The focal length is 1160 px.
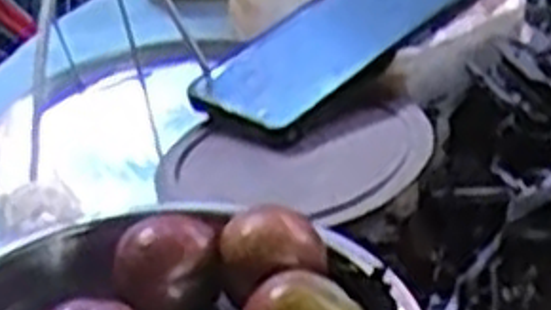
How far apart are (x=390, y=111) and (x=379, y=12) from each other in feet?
0.215

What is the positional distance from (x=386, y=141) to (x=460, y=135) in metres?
0.050

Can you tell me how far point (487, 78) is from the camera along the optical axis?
0.568 metres

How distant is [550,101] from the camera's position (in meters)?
0.512

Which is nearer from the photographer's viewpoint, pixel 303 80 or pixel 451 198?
pixel 451 198

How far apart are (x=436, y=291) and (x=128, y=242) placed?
4.85 inches

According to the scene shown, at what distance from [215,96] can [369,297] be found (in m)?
0.193

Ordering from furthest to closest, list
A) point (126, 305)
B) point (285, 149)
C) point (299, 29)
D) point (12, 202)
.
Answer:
1. point (299, 29)
2. point (285, 149)
3. point (12, 202)
4. point (126, 305)

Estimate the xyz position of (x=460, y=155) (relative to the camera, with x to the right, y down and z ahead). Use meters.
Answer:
(0.090, 0.000, 0.564)

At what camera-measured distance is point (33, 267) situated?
18.69 inches

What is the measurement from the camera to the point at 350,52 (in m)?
0.597

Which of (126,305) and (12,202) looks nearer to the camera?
(126,305)

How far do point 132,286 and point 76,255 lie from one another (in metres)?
0.043

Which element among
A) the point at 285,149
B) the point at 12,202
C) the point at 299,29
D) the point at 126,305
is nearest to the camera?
the point at 126,305

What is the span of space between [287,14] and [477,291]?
267mm

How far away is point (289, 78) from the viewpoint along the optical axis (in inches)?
23.53

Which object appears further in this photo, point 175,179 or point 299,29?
point 299,29

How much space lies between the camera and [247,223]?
0.465 m

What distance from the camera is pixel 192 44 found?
653mm

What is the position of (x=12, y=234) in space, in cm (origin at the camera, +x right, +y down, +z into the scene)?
(-11.0, 3.4, 50.0)

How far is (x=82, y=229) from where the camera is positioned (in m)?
0.493

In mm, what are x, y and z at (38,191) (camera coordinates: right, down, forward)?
(-101, 16, 506)

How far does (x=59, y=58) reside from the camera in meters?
0.656
